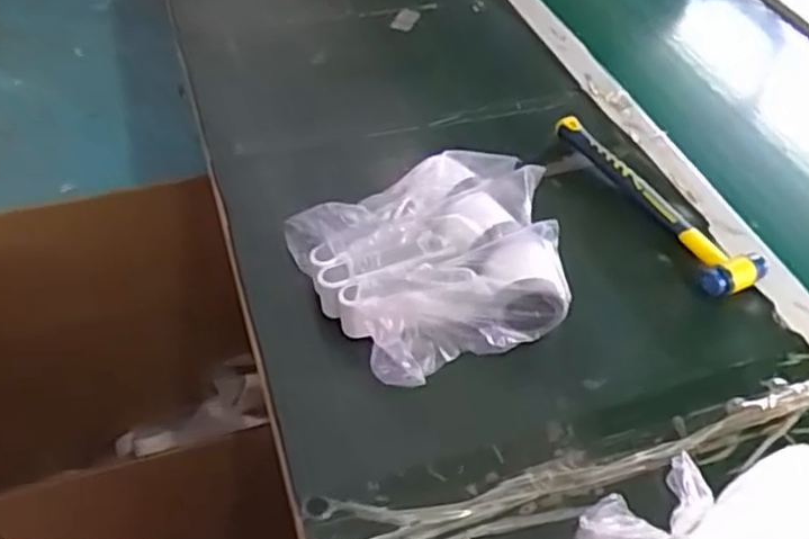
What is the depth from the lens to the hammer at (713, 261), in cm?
69.8
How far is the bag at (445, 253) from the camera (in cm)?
60.0
